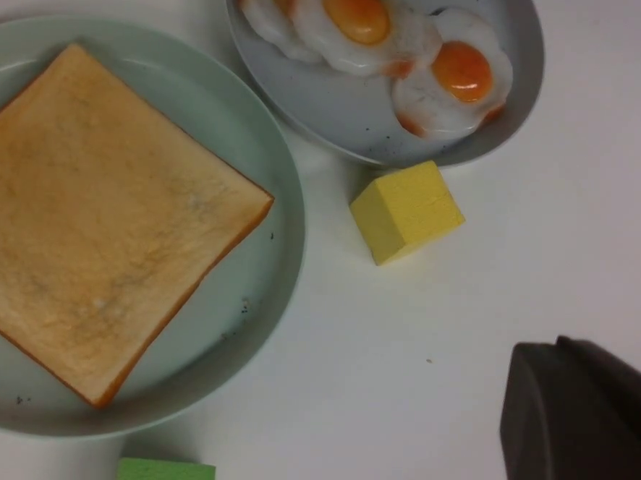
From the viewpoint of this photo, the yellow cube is 30cm away.
